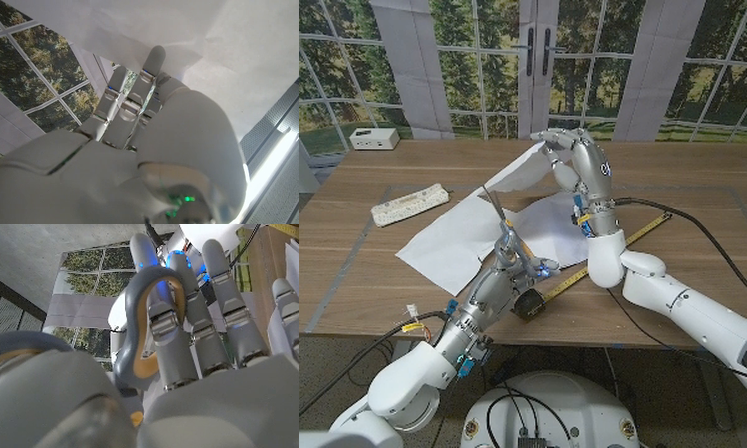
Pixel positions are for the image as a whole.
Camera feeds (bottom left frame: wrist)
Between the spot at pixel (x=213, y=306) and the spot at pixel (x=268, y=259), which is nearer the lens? the spot at pixel (x=268, y=259)
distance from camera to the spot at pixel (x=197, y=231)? 23.5 centimetres
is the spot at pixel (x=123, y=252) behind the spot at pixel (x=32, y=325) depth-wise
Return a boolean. false
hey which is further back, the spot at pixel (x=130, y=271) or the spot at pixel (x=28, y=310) the spot at pixel (x=28, y=310)
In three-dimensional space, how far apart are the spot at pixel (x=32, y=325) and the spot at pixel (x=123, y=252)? 113.5 centimetres
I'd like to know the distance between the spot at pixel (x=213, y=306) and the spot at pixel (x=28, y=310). 151.6 centimetres
